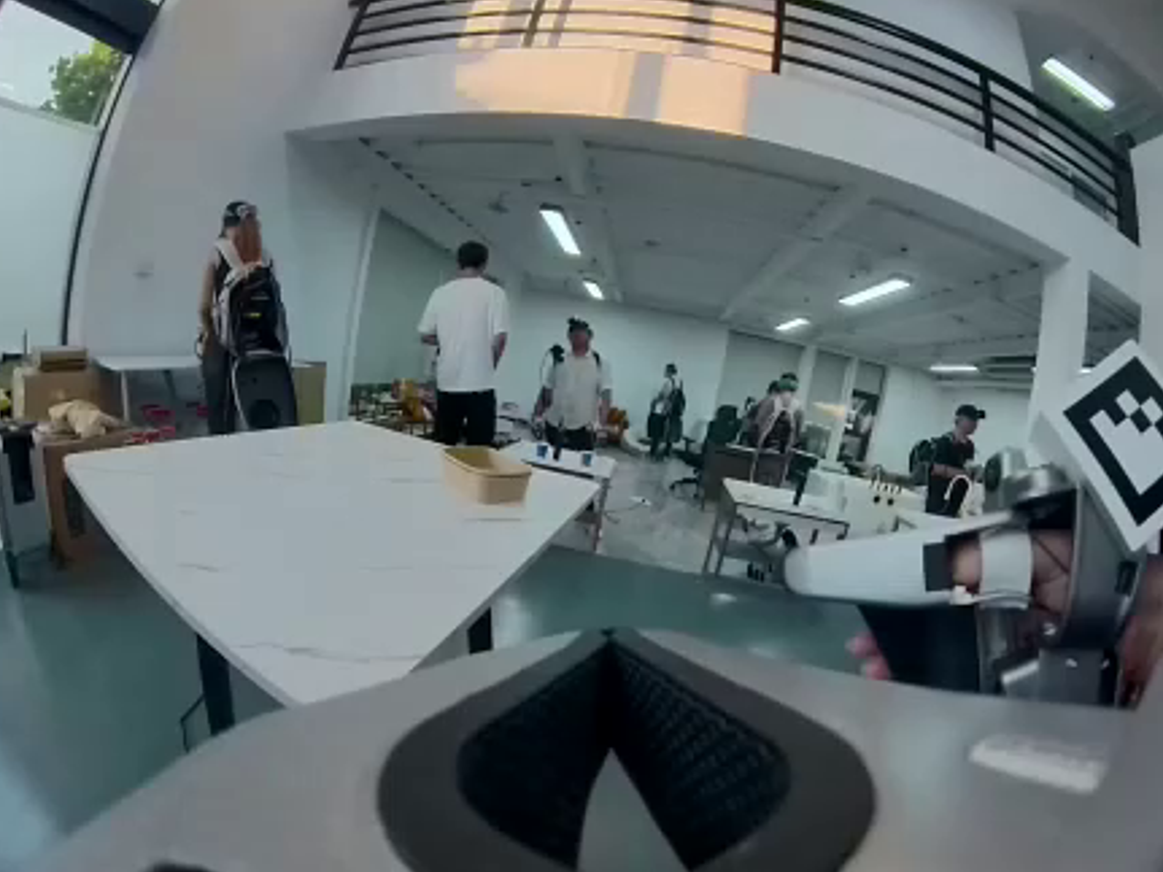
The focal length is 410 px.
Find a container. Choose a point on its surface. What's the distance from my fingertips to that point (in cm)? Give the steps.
Where the fingertips would meet: at (623, 624), depth: about 11.0 cm
Container: at (481, 473), depth: about 63.0 cm
Ahead = object depth - fingertip depth = 63.0 - 11.0 = 52.0 cm
Right of the fingertips: about -18.8 cm
Down from the fingertips: about 0.5 cm
Distance = sqrt(ahead^2 + right^2 + down^2) = sqrt(52.0^2 + (-18.8)^2 + 0.5^2) = 55.3 cm
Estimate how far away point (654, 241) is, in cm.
449.6
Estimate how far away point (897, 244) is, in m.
3.004
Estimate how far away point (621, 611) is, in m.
1.729
